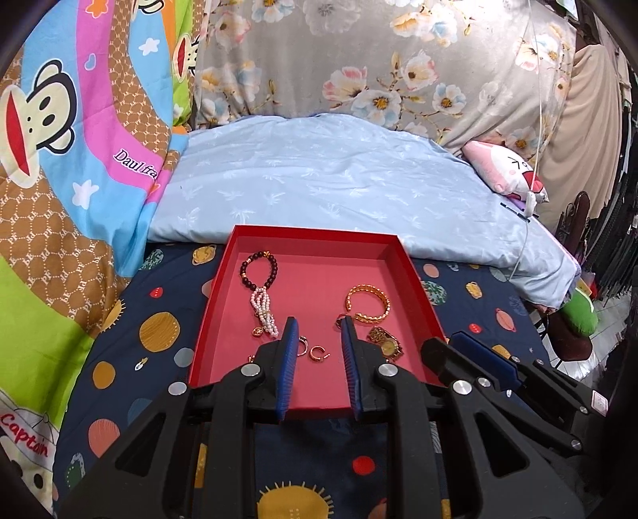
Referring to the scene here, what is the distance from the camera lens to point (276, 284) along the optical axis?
31.7cm

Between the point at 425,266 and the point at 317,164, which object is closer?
the point at 425,266

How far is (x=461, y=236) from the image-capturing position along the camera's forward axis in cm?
42.9

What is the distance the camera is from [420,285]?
28.1 centimetres

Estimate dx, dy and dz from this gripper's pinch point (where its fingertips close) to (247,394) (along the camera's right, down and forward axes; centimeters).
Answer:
(-2.2, 0.7, -6.4)

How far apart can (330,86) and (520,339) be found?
1.046 metres

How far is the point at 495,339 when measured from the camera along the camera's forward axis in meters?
0.279

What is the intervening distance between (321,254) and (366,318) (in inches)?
4.88

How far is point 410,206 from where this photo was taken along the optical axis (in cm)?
48.5

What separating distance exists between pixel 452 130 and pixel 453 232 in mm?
812

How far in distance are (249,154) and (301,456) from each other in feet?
2.090

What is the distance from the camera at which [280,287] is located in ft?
1.029

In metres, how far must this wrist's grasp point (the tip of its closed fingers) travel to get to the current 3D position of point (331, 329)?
0.152

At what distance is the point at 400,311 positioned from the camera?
30.5cm

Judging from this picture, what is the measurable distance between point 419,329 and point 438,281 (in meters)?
0.132

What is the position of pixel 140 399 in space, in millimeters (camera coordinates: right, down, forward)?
(-180, 140, 168)

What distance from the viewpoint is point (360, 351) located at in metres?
0.089

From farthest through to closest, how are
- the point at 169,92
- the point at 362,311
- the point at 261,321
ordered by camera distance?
the point at 169,92, the point at 362,311, the point at 261,321

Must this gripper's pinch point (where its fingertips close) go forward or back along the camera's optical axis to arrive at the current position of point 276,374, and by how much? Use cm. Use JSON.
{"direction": "back", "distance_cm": 5.2}

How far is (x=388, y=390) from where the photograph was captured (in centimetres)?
6.9

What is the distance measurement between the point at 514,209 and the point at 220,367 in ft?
3.265

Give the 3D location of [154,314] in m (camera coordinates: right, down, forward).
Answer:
(-0.204, 0.068, 0.249)

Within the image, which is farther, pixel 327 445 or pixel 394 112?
pixel 394 112

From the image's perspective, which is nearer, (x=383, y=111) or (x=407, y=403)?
(x=407, y=403)

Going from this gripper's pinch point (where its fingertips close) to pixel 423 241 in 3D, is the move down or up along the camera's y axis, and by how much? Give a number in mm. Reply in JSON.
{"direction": "up", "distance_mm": 65}

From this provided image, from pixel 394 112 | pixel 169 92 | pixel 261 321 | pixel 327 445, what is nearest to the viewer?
pixel 327 445

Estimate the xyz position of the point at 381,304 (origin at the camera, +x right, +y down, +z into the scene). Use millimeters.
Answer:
(81, 59, 310)
